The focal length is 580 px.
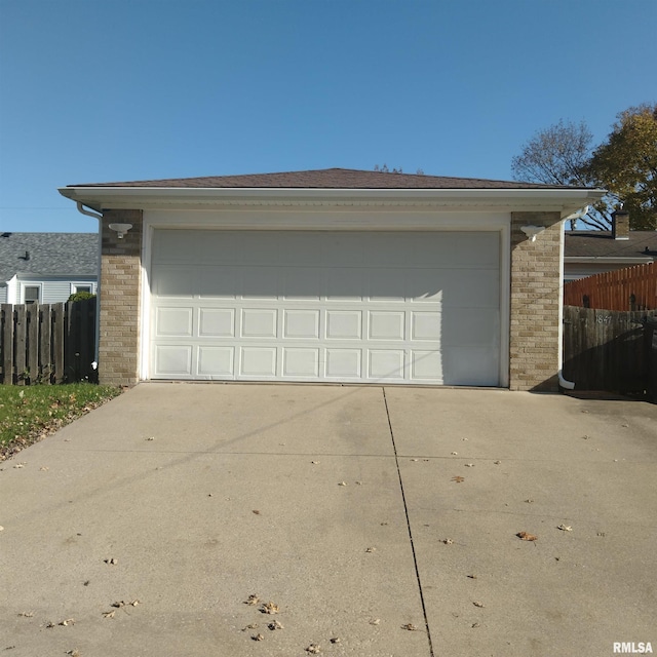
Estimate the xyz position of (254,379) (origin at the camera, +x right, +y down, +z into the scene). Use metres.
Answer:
(-1.14, 0.78, 8.84)

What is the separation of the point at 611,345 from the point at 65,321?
839 centimetres

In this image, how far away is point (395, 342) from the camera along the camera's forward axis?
8.75m

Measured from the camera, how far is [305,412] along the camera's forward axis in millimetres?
7055

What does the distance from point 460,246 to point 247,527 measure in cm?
606

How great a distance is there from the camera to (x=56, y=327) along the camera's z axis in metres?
8.98

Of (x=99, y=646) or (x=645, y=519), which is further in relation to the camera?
(x=645, y=519)

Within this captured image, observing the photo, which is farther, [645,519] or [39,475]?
[39,475]

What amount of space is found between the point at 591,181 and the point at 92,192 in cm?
3010

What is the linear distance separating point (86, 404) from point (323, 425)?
314 cm

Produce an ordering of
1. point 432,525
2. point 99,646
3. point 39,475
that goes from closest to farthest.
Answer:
point 99,646 → point 432,525 → point 39,475

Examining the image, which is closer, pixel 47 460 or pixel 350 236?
pixel 47 460

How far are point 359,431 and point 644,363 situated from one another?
4899 millimetres

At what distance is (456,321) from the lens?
871cm

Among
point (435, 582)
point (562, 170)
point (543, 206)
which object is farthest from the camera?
point (562, 170)

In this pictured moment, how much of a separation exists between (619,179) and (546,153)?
17.2 feet

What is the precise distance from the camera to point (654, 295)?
32.9ft

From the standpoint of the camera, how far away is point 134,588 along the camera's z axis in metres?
3.13

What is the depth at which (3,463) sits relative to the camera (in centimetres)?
516

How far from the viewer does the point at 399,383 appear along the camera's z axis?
875 cm

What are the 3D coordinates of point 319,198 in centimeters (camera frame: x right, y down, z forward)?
(-12, -184, 823)

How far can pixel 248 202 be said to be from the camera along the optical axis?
332 inches

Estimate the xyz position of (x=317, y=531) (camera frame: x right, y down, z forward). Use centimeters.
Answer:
(-7, 135, 385)
